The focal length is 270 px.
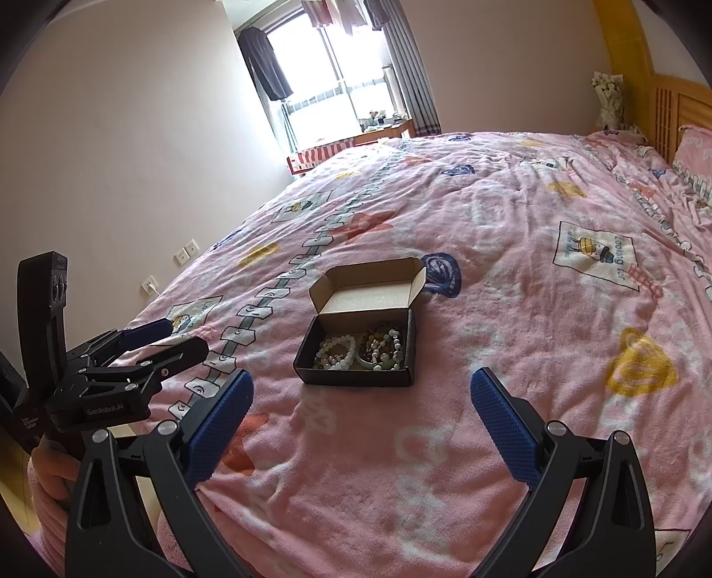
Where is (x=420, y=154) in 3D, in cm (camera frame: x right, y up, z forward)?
(26.8, 60.5, 106.9)

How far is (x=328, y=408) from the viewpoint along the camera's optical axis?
0.320 meters

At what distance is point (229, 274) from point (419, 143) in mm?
1109

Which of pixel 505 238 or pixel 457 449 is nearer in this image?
pixel 457 449

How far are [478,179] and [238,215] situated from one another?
1756mm

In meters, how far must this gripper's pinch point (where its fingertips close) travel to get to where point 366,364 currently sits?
0.228

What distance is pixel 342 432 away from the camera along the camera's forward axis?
0.292 metres

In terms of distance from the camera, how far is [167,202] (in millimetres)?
1362

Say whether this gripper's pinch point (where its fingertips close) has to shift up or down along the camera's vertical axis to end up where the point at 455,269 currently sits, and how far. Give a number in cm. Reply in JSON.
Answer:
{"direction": "up", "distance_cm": 7.8}

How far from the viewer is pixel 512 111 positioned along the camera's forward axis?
4.541 feet

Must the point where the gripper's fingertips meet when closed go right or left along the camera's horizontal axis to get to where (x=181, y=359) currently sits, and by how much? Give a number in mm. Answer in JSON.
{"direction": "left", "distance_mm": 113}

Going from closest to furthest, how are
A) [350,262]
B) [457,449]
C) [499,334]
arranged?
1. [457,449]
2. [499,334]
3. [350,262]

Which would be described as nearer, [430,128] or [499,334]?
[499,334]

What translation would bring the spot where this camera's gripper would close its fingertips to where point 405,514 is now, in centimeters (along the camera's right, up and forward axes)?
(4.4, -17.9, 6.9)

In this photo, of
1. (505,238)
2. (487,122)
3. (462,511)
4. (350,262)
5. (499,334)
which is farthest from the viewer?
(487,122)

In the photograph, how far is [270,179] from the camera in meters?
2.161

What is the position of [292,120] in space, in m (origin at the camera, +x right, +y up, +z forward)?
(-0.824, 2.126, 2.817)

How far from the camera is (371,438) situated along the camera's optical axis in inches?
10.93

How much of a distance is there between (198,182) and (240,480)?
6.186ft

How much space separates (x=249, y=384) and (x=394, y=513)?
0.216 metres

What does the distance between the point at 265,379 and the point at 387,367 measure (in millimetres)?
188

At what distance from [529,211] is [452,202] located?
0.205 metres

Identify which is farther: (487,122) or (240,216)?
(240,216)

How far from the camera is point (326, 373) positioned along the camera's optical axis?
32.8cm

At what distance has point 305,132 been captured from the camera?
9.367 ft

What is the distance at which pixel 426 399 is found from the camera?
291 millimetres

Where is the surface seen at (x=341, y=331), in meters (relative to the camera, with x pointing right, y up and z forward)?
(-0.026, -0.059, 0.413)
